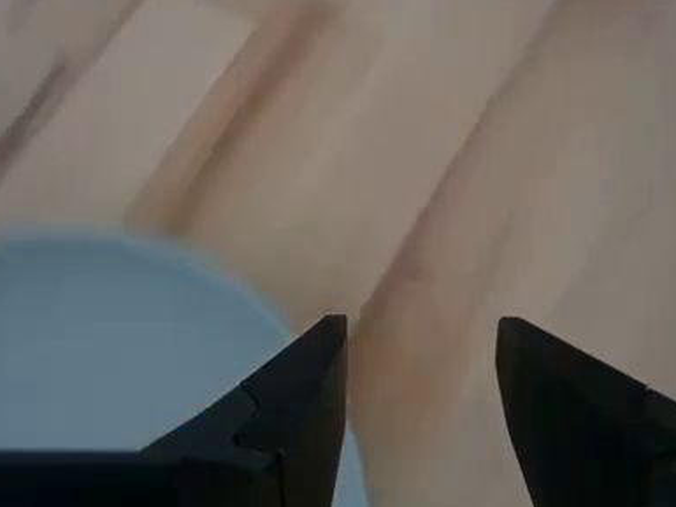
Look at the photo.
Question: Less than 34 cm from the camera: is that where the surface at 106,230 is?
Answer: Yep

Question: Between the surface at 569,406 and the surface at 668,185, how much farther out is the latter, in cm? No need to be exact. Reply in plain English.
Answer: The difference in camera distance, the surface at 668,185 minus the surface at 569,406, is 16 cm.

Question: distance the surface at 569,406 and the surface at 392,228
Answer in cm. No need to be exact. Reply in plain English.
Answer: As the crow flies, the surface at 569,406 to the surface at 392,228 is 15 cm.

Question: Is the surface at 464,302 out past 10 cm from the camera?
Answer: Yep

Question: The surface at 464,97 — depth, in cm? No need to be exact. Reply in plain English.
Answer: Measured from the camera, the surface at 464,97 is 23 cm away.

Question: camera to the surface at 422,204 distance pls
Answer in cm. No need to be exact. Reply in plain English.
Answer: From the viewpoint of this photo, the surface at 422,204 is 22 cm away.

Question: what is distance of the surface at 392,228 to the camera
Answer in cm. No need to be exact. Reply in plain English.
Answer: Relative to the camera, the surface at 392,228 sits at a depth of 22 cm.

